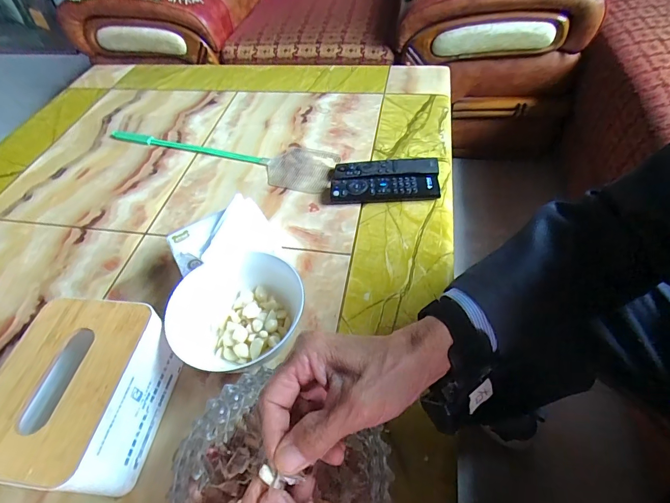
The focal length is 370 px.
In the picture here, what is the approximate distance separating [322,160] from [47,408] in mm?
487

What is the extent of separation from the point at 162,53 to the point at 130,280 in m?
1.026

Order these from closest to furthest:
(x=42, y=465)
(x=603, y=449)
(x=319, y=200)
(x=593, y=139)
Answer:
(x=42, y=465)
(x=319, y=200)
(x=603, y=449)
(x=593, y=139)

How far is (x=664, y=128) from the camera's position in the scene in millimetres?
756

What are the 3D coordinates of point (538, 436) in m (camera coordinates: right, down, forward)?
(0.399, 0.363, 0.729)

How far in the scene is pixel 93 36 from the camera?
1220 millimetres

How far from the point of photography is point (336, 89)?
2.600ft

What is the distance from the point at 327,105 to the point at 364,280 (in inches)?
17.10

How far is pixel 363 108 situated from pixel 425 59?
539mm

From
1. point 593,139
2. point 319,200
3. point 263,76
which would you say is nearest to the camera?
point 319,200

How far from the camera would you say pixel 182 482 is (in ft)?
1.056

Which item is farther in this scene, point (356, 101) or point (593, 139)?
point (593, 139)

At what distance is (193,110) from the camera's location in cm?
77.8

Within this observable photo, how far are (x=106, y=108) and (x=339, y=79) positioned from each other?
0.515 meters

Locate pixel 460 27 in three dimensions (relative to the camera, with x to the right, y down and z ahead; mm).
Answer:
(347, -621, 1030)

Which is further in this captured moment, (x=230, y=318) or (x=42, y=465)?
(x=230, y=318)

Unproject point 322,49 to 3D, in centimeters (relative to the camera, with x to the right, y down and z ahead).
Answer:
(-3.8, -61.8, 113.7)

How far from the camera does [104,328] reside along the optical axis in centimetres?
35.2

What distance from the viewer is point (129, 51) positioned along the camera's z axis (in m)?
1.239

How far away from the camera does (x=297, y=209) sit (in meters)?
0.574

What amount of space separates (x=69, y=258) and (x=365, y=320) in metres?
0.443

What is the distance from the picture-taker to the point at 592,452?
70.0 centimetres
